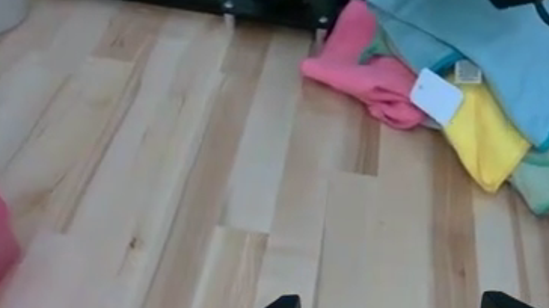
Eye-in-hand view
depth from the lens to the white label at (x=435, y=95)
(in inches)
18 in
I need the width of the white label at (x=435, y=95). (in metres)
0.03 m
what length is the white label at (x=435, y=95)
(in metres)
0.05 m
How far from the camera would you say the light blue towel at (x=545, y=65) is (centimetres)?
48 cm
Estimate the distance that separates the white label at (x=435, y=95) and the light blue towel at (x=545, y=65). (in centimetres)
12 cm
